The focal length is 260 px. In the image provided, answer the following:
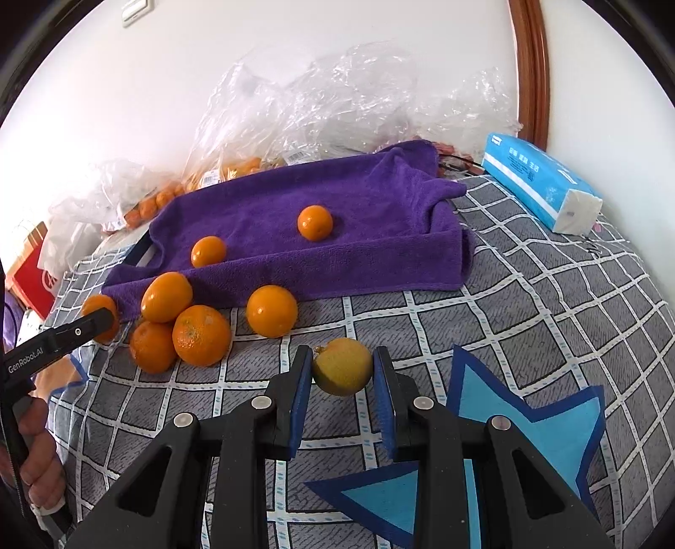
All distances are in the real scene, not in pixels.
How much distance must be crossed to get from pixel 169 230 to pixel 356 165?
26.4 centimetres

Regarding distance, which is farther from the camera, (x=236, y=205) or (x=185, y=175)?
(x=185, y=175)

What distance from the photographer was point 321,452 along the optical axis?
107 millimetres

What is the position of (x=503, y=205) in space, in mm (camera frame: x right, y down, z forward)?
(174, -89, 233)

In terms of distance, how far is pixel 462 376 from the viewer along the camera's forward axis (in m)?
0.126

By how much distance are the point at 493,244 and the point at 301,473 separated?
8.91 inches

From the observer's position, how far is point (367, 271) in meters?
0.171

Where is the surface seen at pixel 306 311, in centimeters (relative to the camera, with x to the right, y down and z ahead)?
(-2.5, 1.7, 18.0)

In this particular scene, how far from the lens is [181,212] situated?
311 mm

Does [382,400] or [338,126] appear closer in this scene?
[382,400]

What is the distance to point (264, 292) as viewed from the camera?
157 millimetres

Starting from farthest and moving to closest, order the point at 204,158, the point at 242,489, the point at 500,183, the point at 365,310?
the point at 204,158, the point at 500,183, the point at 365,310, the point at 242,489

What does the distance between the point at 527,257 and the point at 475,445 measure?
17.6 cm

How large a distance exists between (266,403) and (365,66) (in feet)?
1.111

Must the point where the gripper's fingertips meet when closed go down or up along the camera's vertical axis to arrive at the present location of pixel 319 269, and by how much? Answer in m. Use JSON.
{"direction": "up", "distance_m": 0.048}

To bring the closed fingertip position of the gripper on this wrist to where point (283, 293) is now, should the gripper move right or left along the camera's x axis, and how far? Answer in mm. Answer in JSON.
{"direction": "left", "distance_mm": 38}

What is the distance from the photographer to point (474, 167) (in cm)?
32.3

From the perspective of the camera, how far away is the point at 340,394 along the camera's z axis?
110 mm

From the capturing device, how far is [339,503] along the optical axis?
0.277 feet

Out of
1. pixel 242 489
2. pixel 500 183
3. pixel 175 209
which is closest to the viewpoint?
pixel 242 489

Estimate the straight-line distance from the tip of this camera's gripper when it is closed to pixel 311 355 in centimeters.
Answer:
2.4

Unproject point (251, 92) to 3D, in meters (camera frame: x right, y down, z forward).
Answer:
(-0.149, -0.317, 0.317)

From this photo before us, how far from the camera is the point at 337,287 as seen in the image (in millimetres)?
177

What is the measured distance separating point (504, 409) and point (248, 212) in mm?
320

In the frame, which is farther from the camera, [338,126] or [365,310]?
[338,126]

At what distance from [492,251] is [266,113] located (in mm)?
398

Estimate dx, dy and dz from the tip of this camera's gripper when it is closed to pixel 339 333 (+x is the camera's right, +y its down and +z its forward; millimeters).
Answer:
(-3, -8, 31)
